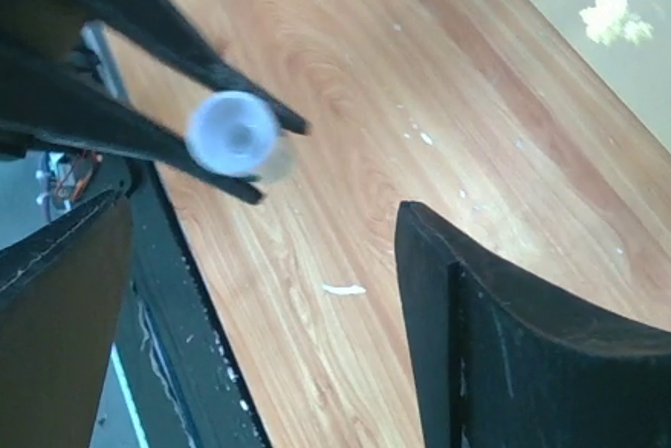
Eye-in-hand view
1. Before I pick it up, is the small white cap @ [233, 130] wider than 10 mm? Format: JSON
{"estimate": true}
